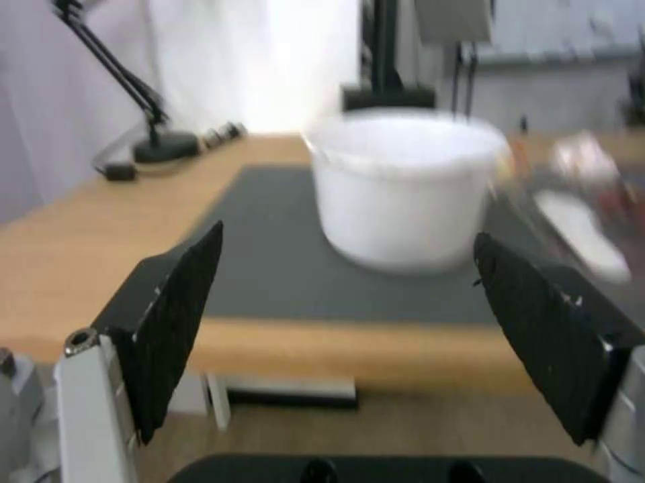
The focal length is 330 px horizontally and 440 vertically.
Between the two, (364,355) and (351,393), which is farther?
(351,393)

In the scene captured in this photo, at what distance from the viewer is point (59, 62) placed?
2.643 ft

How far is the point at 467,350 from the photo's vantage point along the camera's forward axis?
0.258 meters

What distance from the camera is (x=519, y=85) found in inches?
109.51

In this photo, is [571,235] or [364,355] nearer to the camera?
[364,355]

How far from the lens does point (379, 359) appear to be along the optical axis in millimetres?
261

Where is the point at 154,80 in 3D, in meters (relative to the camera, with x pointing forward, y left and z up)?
(0.815, 0.421, 0.308)

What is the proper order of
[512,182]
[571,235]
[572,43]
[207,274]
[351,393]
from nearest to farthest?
[207,274], [571,235], [512,182], [351,393], [572,43]

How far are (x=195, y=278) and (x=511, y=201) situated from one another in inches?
18.90

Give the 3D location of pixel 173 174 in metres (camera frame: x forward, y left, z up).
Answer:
(0.620, 0.283, 0.098)

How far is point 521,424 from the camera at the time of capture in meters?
1.184

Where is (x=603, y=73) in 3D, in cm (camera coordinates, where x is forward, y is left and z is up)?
(269.2, -234.3, 105.9)

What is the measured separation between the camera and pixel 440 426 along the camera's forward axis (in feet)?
3.910

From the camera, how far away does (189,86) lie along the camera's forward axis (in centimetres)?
84.2

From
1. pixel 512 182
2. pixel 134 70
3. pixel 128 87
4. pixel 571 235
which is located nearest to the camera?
pixel 571 235

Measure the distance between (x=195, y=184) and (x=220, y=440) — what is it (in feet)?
2.888

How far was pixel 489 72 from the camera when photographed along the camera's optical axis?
108.90 inches

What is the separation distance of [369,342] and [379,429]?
103.9cm

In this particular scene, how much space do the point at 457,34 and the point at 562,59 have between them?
1.448 metres

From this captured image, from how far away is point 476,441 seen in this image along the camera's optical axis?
3.755 feet

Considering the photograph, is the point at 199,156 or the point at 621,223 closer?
the point at 621,223

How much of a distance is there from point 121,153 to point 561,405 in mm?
1010

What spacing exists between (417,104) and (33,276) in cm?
66.6
